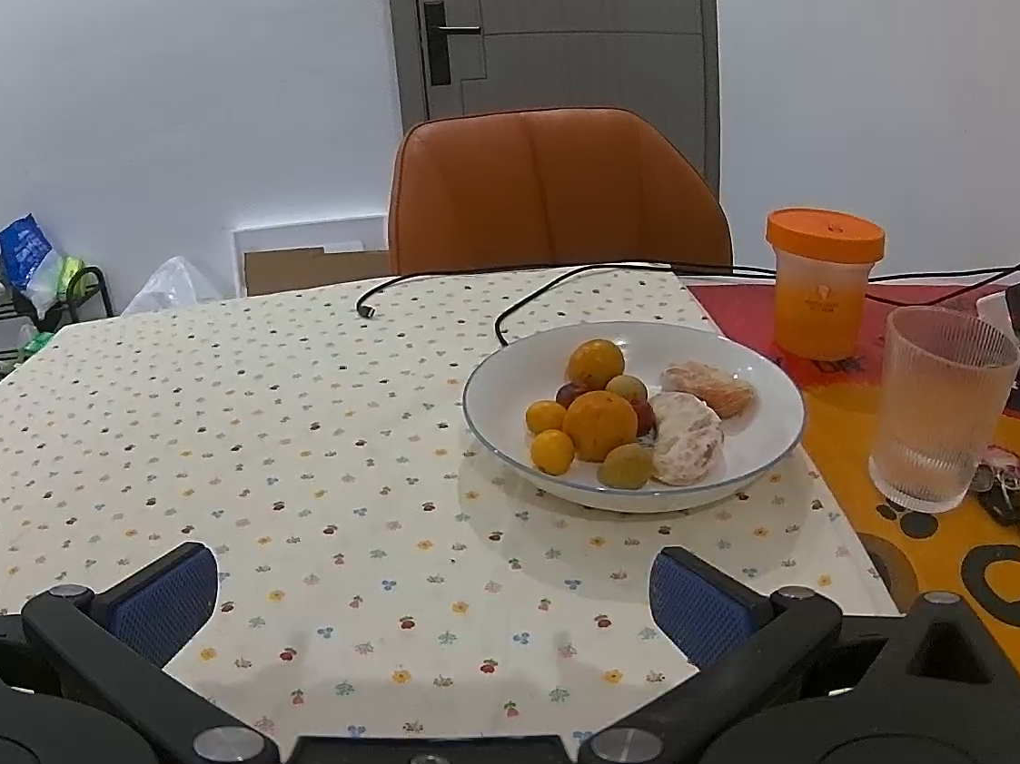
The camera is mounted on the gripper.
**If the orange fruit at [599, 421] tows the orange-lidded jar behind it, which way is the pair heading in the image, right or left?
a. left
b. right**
a. left

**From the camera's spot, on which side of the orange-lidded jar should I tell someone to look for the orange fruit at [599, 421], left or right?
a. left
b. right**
a. left

